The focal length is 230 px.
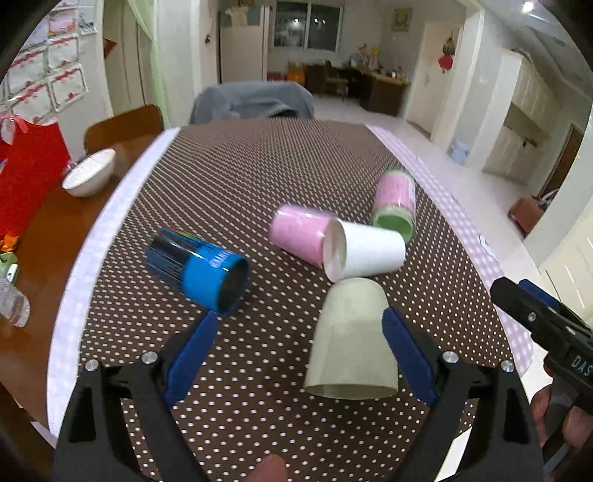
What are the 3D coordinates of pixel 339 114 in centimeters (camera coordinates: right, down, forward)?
(60.7, -197.0, 290.8)

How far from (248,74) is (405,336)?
12.849 ft

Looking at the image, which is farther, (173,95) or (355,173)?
(173,95)

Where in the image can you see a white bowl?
(89, 172)

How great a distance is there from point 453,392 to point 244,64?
3.933 metres

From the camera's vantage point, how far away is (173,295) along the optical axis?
24.4cm

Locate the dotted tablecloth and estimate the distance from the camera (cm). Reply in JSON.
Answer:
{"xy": [241, 174], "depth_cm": 41.2}

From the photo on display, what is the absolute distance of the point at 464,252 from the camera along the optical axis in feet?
1.044

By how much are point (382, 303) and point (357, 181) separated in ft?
0.971

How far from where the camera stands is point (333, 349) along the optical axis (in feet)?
0.523

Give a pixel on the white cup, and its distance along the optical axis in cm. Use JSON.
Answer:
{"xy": [365, 254], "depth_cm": 23.9}

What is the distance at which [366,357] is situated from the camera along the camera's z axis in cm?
14.8

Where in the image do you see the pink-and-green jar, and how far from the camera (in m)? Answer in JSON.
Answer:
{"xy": [395, 202], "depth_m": 0.287}

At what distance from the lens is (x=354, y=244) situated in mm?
233

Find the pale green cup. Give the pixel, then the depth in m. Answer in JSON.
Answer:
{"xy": [352, 341], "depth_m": 0.159}

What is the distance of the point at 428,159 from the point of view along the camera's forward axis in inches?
87.65

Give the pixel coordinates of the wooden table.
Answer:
(41, 245)

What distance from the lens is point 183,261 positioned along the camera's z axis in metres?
0.205

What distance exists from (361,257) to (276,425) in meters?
0.192

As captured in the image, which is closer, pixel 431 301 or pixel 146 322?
pixel 146 322

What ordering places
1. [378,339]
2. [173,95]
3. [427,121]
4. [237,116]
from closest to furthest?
[378,339], [237,116], [173,95], [427,121]

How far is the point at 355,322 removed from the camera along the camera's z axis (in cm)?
17.3

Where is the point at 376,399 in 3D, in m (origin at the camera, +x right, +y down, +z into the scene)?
(0.080, 0.154, 0.185)
